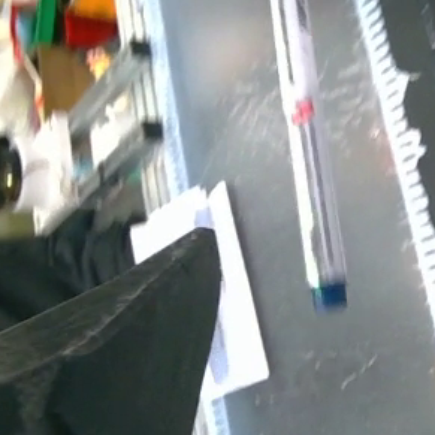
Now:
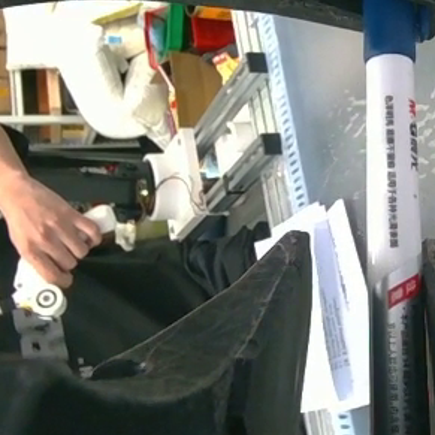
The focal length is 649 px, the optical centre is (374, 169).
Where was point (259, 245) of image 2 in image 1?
[134, 234]
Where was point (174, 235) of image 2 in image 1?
[39, 227]
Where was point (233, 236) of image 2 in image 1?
[104, 230]
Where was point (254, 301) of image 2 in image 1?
on the gripper
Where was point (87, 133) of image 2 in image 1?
out of view
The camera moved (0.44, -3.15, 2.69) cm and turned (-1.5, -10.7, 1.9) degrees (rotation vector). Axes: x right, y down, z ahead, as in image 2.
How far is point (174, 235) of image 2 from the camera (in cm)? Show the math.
Same point in image 1: (39, 227)
Lens distortion: small
With the camera's turn undone = (39, 227) rotated by (1.5, 10.7, -1.9) degrees = (183, 215)
Disparity in y = 215 − 235 = -20 px
Pixels from centre = 215 − 169 = 46 px
Depth = (focal length × move down − pixels from centre × move ahead) / disparity = (649 × (-3.15) − 46 × 2.69) / (-20) = (-2044.35 − 123.74) / (-20) = -2168.09 / (-20) = 108.4 cm
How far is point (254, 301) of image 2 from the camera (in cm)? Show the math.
Same point in image 1: it moves with the camera, so can't triangulate
Depth by eye ≈ 10.1 cm
